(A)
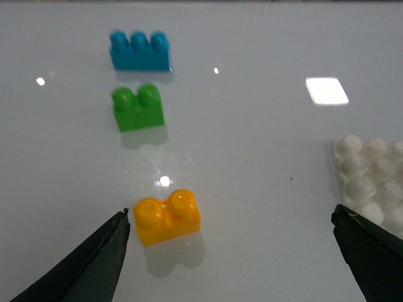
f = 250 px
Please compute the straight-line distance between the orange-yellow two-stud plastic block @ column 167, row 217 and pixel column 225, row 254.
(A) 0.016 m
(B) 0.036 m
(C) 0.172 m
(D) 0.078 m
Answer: D
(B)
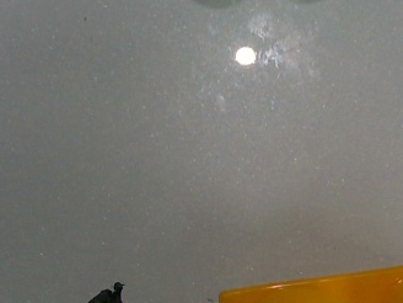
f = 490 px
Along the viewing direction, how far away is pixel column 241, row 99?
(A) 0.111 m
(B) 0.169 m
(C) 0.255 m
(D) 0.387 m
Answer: B
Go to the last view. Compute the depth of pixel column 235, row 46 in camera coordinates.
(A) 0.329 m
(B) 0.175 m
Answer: B
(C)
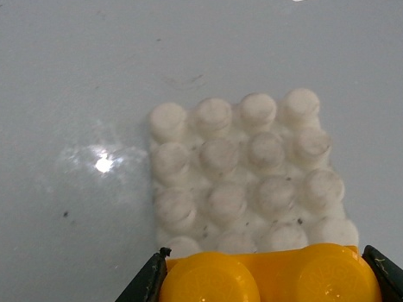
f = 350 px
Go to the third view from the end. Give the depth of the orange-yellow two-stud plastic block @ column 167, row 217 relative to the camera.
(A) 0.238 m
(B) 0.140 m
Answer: A
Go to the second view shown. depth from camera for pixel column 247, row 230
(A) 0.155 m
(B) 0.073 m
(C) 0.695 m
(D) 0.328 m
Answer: A
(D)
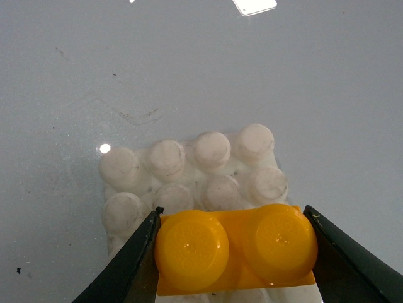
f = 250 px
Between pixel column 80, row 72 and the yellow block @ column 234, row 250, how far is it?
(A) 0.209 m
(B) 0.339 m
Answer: A
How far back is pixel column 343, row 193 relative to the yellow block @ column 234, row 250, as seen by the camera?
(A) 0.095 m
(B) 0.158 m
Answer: A
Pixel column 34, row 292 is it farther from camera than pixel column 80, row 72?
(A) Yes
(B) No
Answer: B
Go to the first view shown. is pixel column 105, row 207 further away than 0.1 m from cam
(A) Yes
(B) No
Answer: A
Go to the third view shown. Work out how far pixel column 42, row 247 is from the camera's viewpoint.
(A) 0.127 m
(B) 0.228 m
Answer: B
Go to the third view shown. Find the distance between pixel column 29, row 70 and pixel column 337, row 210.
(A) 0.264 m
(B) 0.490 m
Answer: A
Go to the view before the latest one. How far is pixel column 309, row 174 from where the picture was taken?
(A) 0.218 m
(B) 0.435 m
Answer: A
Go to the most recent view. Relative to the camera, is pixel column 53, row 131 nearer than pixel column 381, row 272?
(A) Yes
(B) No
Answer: B
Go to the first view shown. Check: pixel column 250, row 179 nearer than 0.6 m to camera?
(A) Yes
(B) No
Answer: A
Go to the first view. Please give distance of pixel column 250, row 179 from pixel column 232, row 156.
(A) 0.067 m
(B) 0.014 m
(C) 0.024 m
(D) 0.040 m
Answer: D
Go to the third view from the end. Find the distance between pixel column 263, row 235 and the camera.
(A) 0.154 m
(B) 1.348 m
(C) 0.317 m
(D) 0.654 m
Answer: A
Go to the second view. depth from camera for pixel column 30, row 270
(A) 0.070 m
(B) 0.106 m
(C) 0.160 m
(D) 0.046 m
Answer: C
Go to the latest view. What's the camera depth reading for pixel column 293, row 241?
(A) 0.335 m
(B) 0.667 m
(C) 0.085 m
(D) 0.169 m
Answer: C
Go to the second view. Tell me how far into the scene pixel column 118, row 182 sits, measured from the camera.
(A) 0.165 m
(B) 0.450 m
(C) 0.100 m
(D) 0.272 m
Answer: A
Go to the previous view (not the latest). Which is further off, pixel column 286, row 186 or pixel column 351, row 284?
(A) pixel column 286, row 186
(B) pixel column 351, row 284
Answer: A
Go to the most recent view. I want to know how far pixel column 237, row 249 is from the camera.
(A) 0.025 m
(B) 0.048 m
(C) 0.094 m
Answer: C
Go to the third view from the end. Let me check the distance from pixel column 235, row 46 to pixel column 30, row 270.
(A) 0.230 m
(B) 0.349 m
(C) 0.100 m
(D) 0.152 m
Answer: C
